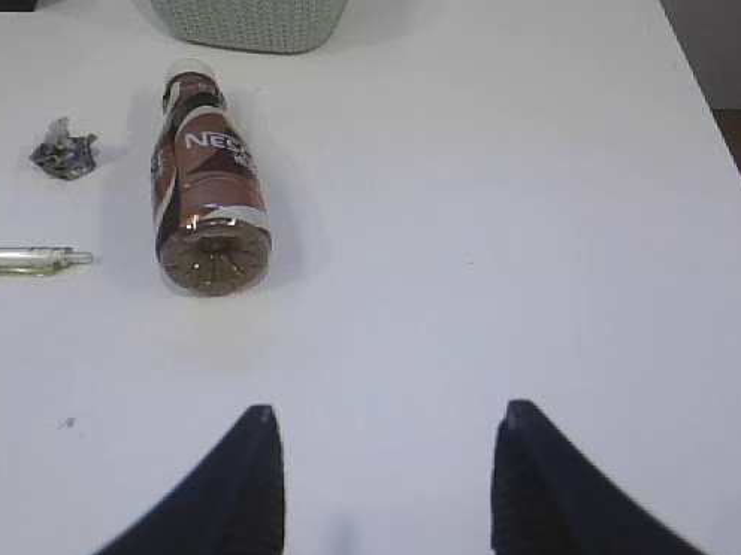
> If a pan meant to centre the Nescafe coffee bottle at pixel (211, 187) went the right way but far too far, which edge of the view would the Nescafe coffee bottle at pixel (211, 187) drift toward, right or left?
right
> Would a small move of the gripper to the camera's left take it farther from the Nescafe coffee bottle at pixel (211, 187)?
no
